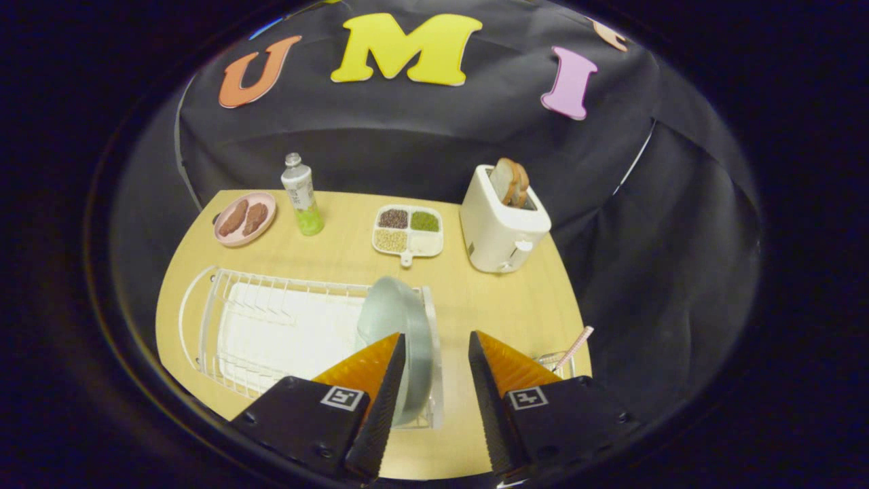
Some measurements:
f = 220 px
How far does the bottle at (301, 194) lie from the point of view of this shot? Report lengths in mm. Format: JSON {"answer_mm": 364}
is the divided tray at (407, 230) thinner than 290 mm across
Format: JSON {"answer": true}
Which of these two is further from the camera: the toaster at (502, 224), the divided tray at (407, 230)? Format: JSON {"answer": "divided tray"}
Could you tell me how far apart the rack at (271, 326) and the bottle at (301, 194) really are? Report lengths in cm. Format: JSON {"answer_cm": 30.5}
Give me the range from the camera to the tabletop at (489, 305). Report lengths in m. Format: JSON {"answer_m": 0.447}
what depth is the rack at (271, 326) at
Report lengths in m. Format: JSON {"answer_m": 0.294}
